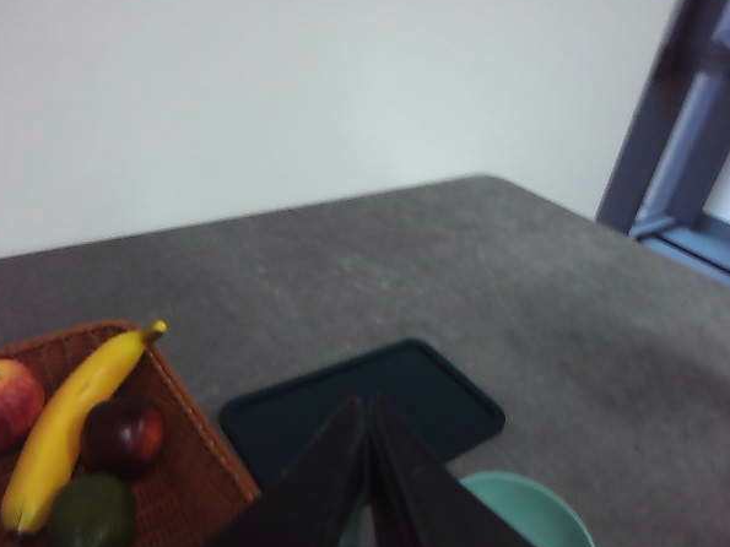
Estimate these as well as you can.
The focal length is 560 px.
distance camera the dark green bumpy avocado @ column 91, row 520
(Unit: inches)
14.8 inches
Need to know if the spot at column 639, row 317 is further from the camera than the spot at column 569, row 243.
no
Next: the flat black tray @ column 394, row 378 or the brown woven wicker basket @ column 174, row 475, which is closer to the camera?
the brown woven wicker basket
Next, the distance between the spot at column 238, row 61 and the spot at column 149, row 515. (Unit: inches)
23.7 inches
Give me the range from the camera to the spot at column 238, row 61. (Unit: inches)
31.1 inches
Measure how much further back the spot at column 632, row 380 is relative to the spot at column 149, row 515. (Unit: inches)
10.0 inches
